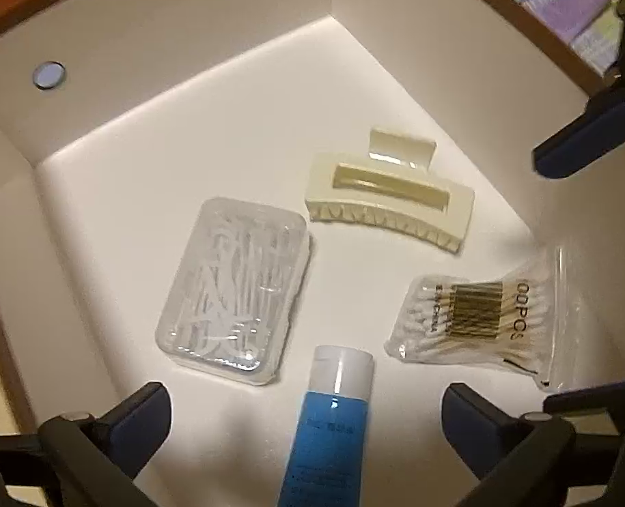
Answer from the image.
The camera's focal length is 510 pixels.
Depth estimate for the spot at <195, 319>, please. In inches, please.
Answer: about 9.2in
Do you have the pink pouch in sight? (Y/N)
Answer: N
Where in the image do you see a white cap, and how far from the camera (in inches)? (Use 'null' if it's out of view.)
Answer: <343, 373>, 8.6in
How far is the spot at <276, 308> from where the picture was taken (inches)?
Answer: about 9.5in
